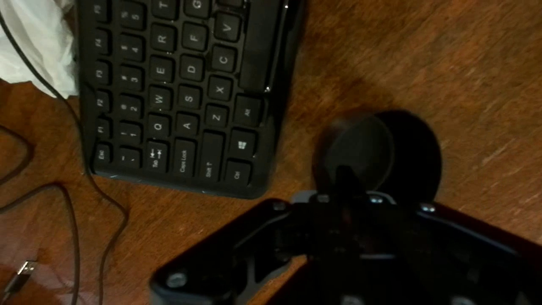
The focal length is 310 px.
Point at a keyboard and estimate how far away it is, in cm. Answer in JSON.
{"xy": [186, 95], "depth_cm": 20.3}
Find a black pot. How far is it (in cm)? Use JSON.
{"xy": [377, 148], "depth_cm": 21.9}
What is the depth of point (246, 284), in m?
0.10
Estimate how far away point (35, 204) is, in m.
0.28
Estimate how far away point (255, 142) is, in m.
0.22
